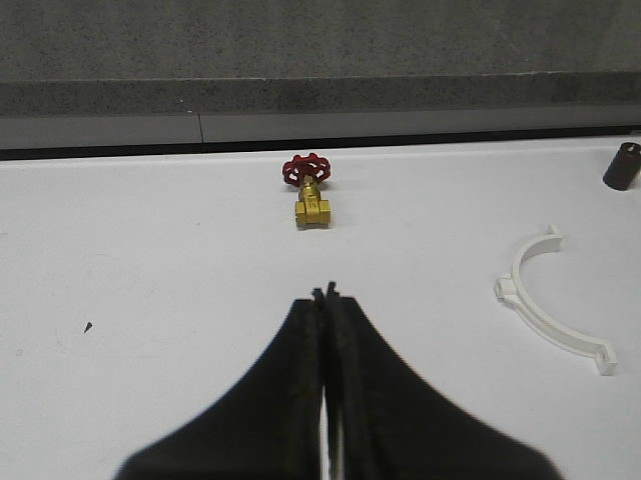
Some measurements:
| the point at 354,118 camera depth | 58.5 centimeters. |
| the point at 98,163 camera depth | 56.1 centimeters. |
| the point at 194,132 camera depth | 57.4 centimeters. |
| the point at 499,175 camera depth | 57.1 centimeters. |
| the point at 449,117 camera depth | 60.0 centimeters. |
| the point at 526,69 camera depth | 55.8 centimeters. |
